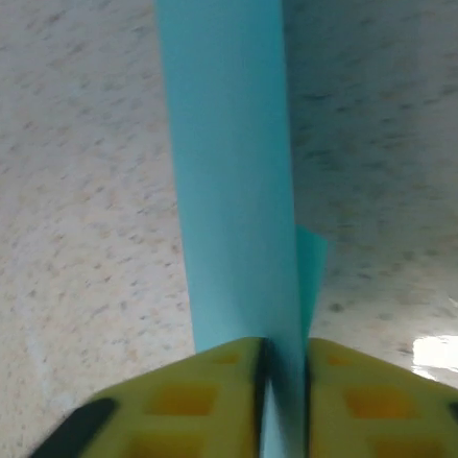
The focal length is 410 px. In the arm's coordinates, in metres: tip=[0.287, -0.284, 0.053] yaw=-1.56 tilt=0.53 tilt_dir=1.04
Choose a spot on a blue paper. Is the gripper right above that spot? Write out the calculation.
Blue paper: at (231, 166)
Spot straight below the gripper: (282, 356)
Offset right in the picture ≈ -0.032 m
Offset up in the picture ≈ 0.039 m
Picture right, in the arm's axes = (cos(yaw), sin(yaw)) = (cos(-1.56), sin(-1.56)) = (0.011, -1.000)
Picture up, in the arm's axes = (-sin(yaw), cos(yaw)) = (1.000, 0.011)
Move = offset right · picture right + offset up · picture up = -0.032 · (0.011, -1.000) + 0.039 · (1.000, 0.011) = (0.039, 0.032) m
Target = tip + move = (0.287, -0.284) + (0.039, 0.032) = (0.326, -0.252) m
Length of the move = √(0.039² + 0.032²) = 0.050 m
Lined up (within 0.02 m)? 0.050 ≥ 0.02, so no
